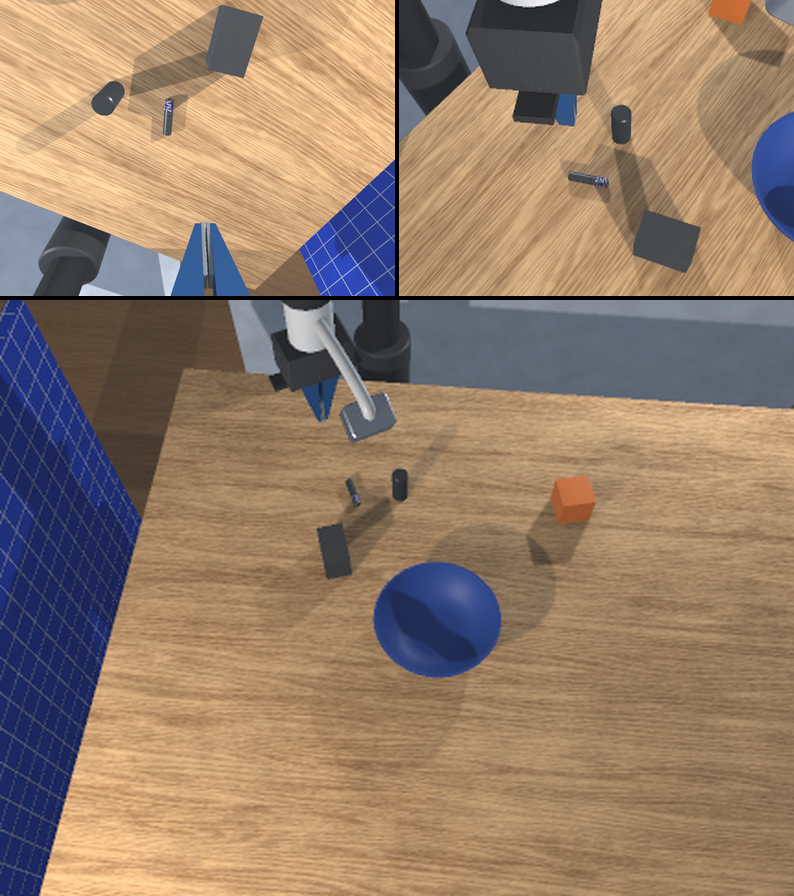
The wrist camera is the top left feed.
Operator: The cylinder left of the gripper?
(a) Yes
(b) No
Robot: (a) Yes
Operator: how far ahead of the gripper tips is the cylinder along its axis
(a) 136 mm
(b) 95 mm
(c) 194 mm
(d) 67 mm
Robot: (a) 136 mm
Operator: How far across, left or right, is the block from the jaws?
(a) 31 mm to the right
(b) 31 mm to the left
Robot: (a) 31 mm to the right
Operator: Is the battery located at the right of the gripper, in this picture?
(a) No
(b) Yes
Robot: (a) No
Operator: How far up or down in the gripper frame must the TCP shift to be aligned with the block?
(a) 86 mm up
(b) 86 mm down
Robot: (a) 86 mm up
